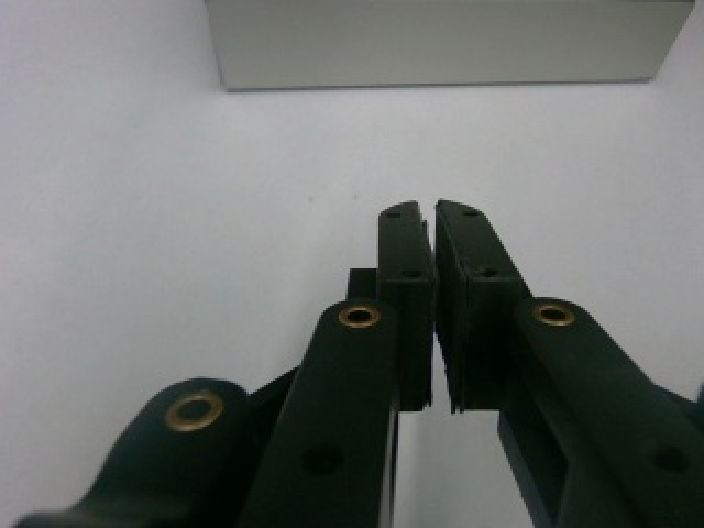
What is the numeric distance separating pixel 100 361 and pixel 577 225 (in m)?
0.14

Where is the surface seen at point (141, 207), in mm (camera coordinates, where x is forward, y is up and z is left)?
(147, 17, 61)

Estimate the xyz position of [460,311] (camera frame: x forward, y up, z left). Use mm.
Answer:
(80, -8, -19)

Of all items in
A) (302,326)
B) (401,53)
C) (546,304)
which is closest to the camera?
(546,304)

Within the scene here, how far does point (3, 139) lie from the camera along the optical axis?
156 mm

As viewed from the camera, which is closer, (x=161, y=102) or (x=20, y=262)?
(x=20, y=262)

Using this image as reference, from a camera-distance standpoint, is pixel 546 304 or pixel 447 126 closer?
pixel 546 304

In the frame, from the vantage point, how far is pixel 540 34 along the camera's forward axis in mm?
157

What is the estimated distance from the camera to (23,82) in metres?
0.17

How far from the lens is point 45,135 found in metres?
0.16

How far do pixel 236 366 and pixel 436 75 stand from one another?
119 millimetres

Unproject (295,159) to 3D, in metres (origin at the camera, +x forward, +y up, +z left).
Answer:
(0.156, 0.034, 0.018)

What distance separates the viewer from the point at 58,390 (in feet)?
0.41

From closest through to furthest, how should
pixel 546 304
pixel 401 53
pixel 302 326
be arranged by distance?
1. pixel 546 304
2. pixel 302 326
3. pixel 401 53

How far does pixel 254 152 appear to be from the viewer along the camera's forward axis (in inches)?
6.16

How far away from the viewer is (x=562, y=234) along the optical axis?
147mm

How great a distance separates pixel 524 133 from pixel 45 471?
0.17m

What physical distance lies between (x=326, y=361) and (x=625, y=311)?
11.2 cm

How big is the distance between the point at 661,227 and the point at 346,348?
134 millimetres

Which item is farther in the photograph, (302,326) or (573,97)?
(573,97)

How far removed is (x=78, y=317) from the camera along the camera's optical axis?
5.21 inches

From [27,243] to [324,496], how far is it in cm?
13.2

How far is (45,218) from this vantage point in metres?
0.14
